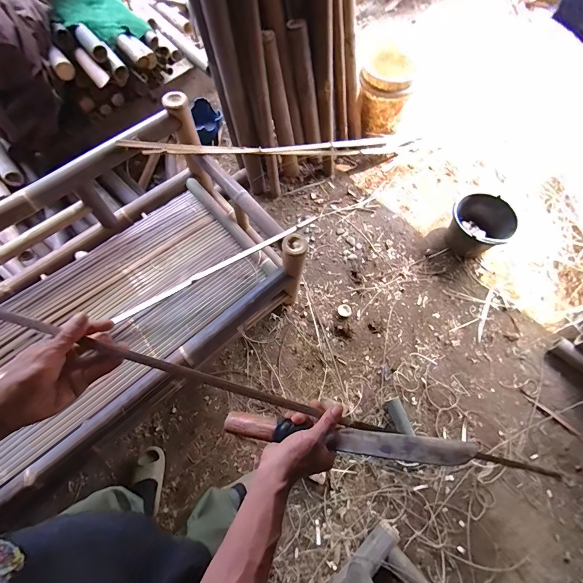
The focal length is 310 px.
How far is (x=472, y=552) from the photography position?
1062mm

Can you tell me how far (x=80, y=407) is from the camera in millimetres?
978

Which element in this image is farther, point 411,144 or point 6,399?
point 411,144

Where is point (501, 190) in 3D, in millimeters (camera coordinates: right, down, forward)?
(1063, -514, 1595)

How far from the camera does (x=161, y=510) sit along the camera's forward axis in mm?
1132

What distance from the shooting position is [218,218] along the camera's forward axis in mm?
1245

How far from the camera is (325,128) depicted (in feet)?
4.917

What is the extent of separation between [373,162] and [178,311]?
129.6cm

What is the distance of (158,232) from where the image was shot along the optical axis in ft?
4.033

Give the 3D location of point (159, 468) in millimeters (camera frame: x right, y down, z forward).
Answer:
(-485, 649, 1155)

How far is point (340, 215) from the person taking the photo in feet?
5.235

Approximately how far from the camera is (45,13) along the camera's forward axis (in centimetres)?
110.6

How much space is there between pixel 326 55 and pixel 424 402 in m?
1.458

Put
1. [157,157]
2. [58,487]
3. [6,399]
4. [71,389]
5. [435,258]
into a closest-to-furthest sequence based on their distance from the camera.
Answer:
[6,399], [71,389], [58,487], [435,258], [157,157]

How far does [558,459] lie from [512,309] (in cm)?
58.6

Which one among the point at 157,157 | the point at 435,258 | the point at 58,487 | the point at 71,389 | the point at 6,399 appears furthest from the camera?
the point at 157,157

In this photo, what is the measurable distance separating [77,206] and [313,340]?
1022mm

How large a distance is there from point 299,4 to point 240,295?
3.648ft

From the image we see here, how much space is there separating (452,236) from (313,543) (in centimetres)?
138.9

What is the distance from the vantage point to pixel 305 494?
1.156 meters

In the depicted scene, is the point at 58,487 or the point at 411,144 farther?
the point at 411,144

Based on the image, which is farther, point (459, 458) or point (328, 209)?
point (328, 209)

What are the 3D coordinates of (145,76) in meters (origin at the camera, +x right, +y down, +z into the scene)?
(-0.699, -1.029, 1.508)
